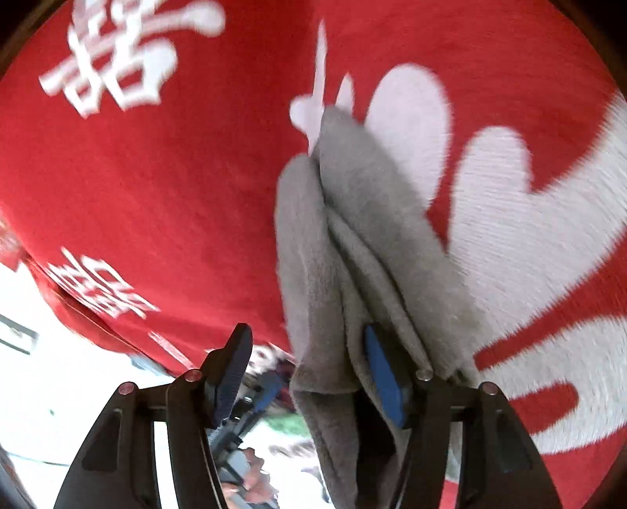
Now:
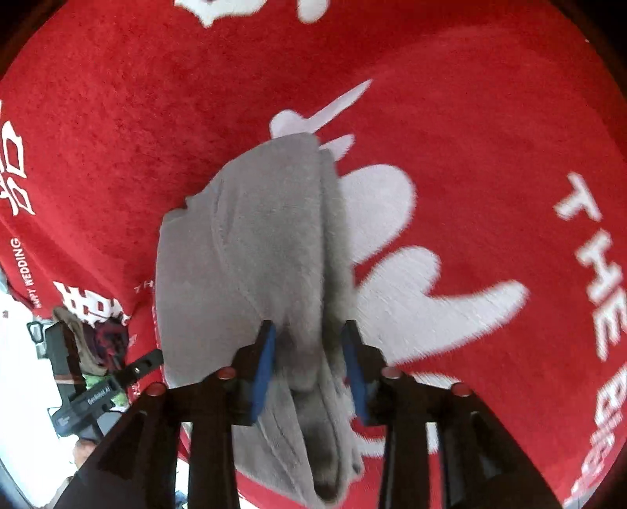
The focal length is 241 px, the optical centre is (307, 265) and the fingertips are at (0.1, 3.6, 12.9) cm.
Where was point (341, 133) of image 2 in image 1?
[339, 82]
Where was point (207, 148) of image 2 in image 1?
[258, 178]
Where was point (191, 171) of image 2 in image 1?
[261, 203]
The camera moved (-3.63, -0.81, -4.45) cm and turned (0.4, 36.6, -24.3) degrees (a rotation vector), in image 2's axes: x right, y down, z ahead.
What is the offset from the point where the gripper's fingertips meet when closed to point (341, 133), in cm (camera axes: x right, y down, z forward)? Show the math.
Same point in image 1: (339, 82)
Lens distortion: too large to triangulate
Depth ≈ 16.5 cm
Right of the camera ≈ 2.6 cm
Down from the camera ≈ -10.2 cm
Offset = (right, down, depth) - fingertips = (2.6, -10.2, 16.5) - (0.1, 3.6, 12.9) = (2.5, -13.8, 3.6) cm
Between the fingers? no
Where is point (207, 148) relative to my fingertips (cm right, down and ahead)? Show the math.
Same point in image 1: (258, 178)
Lens distortion: too large to triangulate
Depth ≈ 22.9 cm
Right of the camera ≈ -11.2 cm
Down from the camera ≈ -13.1 cm
Offset = (right, down, depth) - fingertips = (-11.2, -13.1, 22.9) - (0.1, 3.6, 12.9) = (-11.3, -16.7, 10.0) cm
Between the fingers? no
